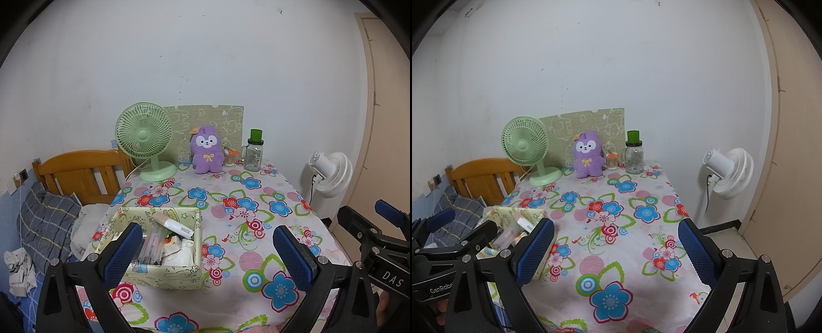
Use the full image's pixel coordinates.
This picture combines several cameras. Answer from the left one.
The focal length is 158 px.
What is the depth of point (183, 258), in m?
0.28
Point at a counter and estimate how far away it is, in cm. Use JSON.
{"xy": [256, 194], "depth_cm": 54.7}
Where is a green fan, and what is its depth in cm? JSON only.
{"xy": [144, 135], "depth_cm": 50.2}
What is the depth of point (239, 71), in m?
0.60
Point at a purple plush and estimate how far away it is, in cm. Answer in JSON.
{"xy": [206, 151], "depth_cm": 66.9}
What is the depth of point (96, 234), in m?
0.37
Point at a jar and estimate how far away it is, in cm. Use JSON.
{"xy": [253, 153], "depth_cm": 67.1}
